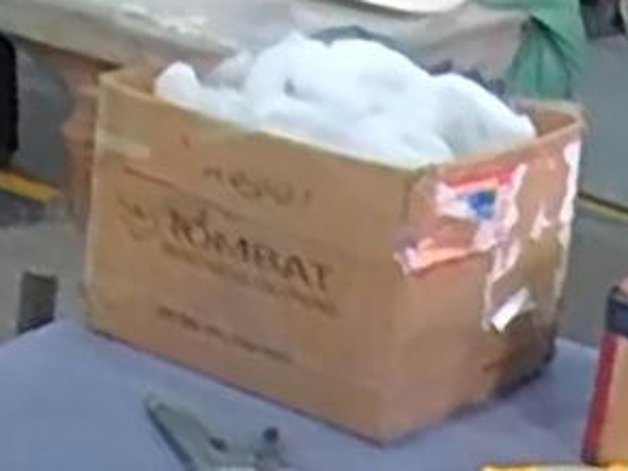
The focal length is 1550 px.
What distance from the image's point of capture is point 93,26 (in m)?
2.613

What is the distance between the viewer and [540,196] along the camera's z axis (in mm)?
1108

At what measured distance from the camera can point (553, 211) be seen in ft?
3.707

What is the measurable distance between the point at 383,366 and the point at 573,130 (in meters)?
0.240

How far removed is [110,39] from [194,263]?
159.6 cm

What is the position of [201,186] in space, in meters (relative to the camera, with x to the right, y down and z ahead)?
(-0.078, -0.034, 1.069)

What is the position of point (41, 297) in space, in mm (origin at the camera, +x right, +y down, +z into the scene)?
(-297, 68, 1701)

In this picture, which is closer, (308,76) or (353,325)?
(353,325)

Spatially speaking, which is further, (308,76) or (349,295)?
(308,76)

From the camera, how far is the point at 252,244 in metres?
1.062

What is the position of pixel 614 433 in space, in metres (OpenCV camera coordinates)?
(0.203, 0.134, 1.049)

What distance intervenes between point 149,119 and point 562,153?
301 mm

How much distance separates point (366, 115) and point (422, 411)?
0.212 meters

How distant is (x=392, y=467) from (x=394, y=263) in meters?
0.133

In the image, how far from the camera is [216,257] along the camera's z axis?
42.64 inches

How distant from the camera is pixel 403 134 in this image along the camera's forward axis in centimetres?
108.7

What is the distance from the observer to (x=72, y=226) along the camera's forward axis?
91.51 inches

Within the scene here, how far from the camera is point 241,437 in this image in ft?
3.279

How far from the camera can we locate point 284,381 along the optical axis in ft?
3.416

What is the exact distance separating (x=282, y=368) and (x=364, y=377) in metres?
0.055

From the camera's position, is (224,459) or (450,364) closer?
(224,459)
